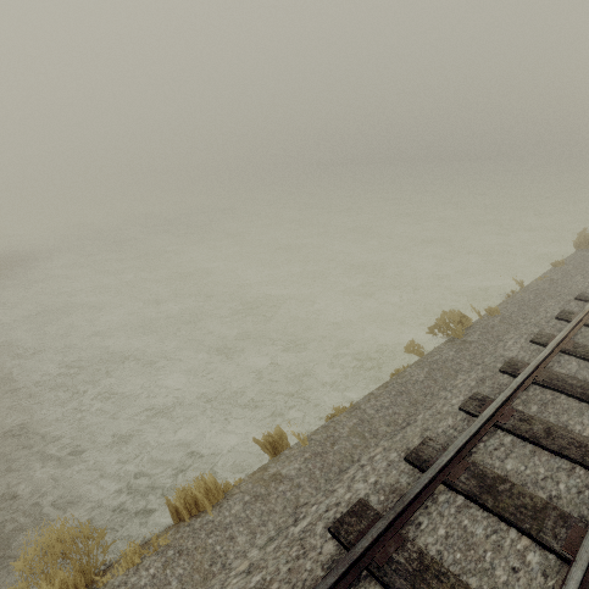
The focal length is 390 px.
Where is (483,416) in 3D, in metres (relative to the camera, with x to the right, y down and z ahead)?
(2.70, 1.72, 5.61)

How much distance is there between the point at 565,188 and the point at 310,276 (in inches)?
1165

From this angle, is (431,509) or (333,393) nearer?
(431,509)

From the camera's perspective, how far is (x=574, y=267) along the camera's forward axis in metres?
11.8

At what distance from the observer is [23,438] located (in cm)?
788

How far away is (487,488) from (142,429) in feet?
19.9

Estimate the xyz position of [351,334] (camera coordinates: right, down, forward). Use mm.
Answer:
(1640, 1097, 11120)

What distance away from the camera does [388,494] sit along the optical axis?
4917 mm

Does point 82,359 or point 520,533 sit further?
point 82,359

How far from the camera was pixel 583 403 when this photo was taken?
5998 millimetres

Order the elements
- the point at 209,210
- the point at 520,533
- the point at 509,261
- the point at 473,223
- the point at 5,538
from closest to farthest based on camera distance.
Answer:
1. the point at 520,533
2. the point at 5,538
3. the point at 509,261
4. the point at 473,223
5. the point at 209,210

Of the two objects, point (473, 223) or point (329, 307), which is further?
point (473, 223)

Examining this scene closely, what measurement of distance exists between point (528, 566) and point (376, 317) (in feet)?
27.4

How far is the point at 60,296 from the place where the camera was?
15.5 m

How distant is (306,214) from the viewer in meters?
29.5

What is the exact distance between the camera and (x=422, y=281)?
49.2ft

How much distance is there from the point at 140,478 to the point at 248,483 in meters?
2.22

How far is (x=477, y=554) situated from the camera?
4.15m

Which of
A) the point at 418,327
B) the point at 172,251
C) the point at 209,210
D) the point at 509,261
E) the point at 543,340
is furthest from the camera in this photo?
the point at 209,210

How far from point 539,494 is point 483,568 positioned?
4.11 ft

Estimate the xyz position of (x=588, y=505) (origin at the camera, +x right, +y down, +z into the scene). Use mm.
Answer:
(3327, 2364, 4483)
